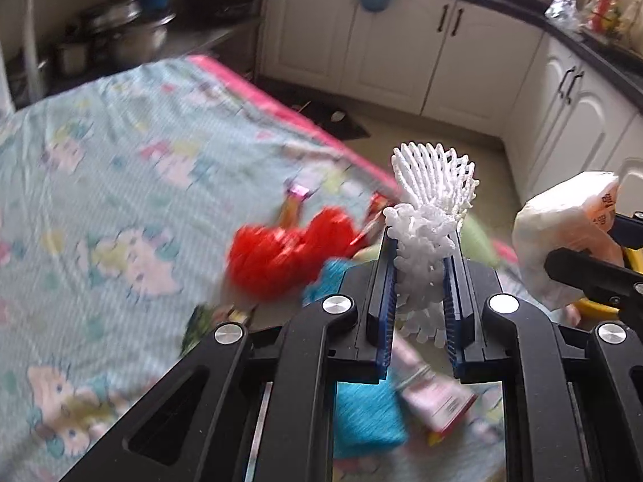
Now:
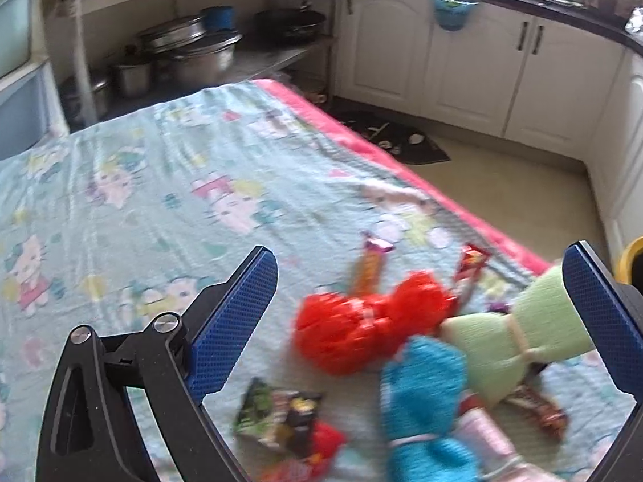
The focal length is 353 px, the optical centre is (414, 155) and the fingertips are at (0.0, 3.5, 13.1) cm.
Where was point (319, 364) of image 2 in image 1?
[249, 287]
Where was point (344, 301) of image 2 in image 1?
[268, 232]
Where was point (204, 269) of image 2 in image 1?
[150, 219]
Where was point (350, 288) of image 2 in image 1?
[274, 226]
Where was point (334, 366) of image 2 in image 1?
[262, 287]
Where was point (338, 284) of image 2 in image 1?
[264, 225]
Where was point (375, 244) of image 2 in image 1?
[296, 192]
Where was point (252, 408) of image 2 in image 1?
[195, 332]
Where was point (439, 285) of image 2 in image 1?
[350, 219]
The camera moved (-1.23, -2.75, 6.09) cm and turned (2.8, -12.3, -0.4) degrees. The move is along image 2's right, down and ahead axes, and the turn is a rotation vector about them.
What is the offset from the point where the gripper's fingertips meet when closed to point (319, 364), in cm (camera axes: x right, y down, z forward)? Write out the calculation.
In image 1: (249, 287)
Lens distortion: too large to triangulate
Depth by eye ≈ 22.0 cm
Right of the camera ≈ -7.0 cm
Down from the camera ≈ 15.4 cm
From the fingertips = (right, down, depth) - fingertips = (-7.0, 15.4, 22.0) - (0.0, 3.5, 13.1) = (-7.0, 11.9, 8.9) cm
If I closed now, would that point be between the fingertips? no
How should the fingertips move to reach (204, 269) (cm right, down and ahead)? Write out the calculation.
In image 1: (150, 219)
Lens distortion: too large to triangulate
Depth by eye ≈ 28.1 cm
Right of the camera ≈ -20.1 cm
Down from the camera ≈ 10.9 cm
From the fingertips = (right, down, depth) - fingertips = (-20.1, 10.9, 28.1) - (0.0, 3.5, 13.1) = (-20.1, 7.4, 15.0) cm
If I closed now, would that point be between the fingertips? no
